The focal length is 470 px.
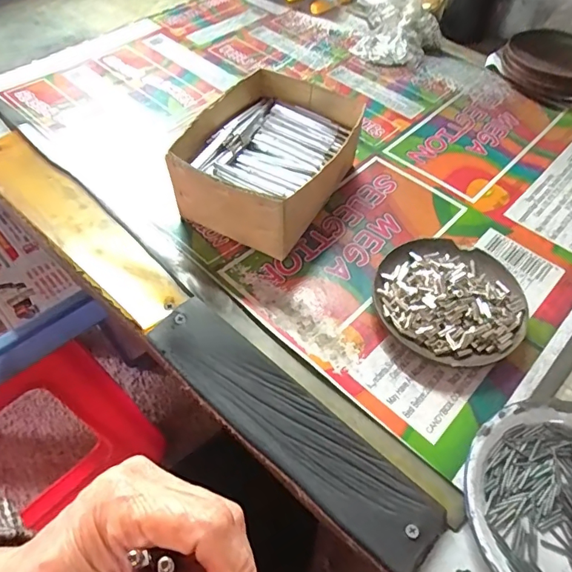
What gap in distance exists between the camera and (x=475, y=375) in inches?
13.39

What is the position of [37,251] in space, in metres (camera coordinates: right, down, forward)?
(-0.323, -0.045, 0.605)

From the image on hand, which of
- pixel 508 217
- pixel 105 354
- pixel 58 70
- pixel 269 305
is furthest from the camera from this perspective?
pixel 105 354

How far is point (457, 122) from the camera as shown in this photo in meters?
0.52

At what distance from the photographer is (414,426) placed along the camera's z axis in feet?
1.03

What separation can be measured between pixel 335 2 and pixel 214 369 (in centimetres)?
56.2

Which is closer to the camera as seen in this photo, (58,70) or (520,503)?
(520,503)

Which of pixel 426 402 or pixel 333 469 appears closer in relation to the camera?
pixel 333 469

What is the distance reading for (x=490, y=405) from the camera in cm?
32.6

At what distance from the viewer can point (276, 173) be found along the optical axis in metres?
0.42

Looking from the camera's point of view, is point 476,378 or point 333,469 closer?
point 333,469

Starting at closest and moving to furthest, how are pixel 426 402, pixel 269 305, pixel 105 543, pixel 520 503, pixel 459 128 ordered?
pixel 105 543, pixel 520 503, pixel 426 402, pixel 269 305, pixel 459 128

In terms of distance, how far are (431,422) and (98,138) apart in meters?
0.47

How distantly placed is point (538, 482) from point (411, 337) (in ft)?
0.39

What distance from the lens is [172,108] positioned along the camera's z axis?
0.52 metres

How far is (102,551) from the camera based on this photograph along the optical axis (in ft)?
0.57

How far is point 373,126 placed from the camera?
504 mm

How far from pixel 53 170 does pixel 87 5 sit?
32.9 cm

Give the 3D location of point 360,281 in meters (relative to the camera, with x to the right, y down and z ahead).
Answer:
(0.062, -0.004, 0.389)

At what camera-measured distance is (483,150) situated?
491 mm

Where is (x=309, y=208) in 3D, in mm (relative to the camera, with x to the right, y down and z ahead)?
(20, -66, 396)

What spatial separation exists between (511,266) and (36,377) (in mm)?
524

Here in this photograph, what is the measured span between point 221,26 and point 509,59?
0.37 meters
